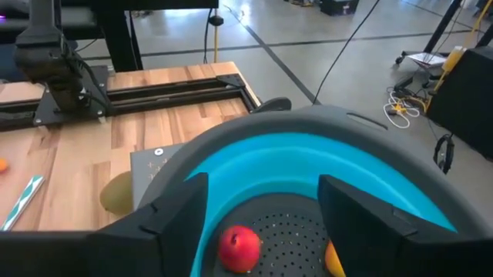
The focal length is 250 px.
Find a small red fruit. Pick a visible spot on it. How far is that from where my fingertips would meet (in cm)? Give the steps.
Where the fingertips would meet: at (268, 182), depth ≈ 10.9 cm
Small red fruit: at (239, 248), depth ≈ 17.9 cm
Ahead = object depth - fingertip depth = 17.9 - 10.9 = 7.0 cm
Right of the fingertips ≈ -1.3 cm
Down from the fingertips ≈ 5.9 cm
Total distance = sqrt(ahead^2 + right^2 + down^2) = sqrt(7.0^2 + (-1.3)^2 + 5.9^2) = 9.2 cm
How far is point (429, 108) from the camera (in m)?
2.035
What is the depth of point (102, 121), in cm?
51.4
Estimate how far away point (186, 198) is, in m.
0.078
